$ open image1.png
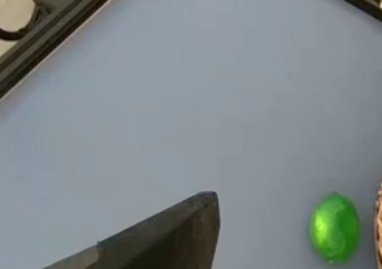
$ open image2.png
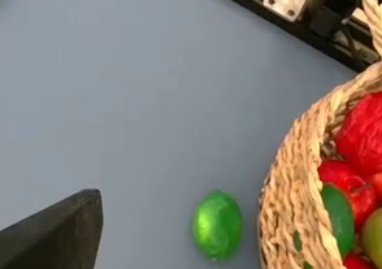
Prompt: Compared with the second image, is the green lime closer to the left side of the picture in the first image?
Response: No.

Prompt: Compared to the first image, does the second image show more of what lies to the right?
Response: Yes.

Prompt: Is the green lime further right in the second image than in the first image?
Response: No.

